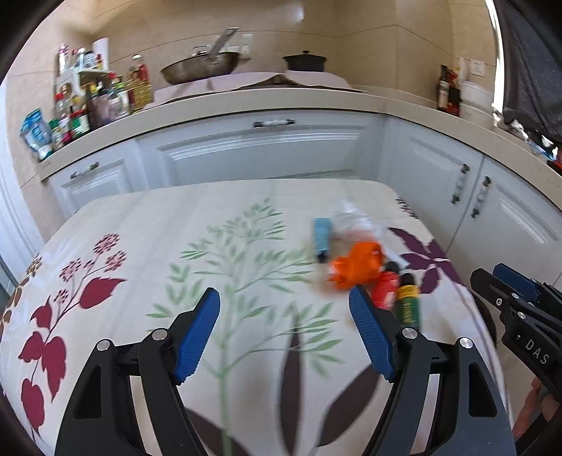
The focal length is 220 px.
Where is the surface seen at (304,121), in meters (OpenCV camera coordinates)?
(0.060, -0.335, 0.568)

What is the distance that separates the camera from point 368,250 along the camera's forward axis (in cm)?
18.7

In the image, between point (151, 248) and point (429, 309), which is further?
point (151, 248)

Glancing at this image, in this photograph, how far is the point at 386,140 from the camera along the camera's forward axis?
0.662 metres

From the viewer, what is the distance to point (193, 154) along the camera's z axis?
534 millimetres

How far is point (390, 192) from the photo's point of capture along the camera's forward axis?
0.367 meters

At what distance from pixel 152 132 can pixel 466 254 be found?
928 millimetres

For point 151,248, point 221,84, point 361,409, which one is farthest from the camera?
point 221,84

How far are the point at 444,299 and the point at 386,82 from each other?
2.913ft

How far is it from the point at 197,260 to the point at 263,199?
0.156m

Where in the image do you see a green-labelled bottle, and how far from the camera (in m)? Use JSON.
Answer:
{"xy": [407, 305], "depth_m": 0.158}

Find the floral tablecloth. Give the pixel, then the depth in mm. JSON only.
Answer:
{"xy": [141, 228], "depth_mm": 292}

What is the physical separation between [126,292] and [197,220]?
5.87 inches

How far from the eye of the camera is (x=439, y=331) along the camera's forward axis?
0.492ft

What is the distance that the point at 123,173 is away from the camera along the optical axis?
473 millimetres

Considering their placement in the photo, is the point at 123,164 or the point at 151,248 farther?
the point at 123,164

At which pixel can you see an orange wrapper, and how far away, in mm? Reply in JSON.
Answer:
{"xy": [358, 265], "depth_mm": 184}

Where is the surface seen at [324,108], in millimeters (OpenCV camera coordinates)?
(120, -380, 555)

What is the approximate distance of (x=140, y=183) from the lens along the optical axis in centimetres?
51.7

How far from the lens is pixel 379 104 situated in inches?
22.53

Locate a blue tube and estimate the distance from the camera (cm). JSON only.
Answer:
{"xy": [321, 239], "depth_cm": 24.8}
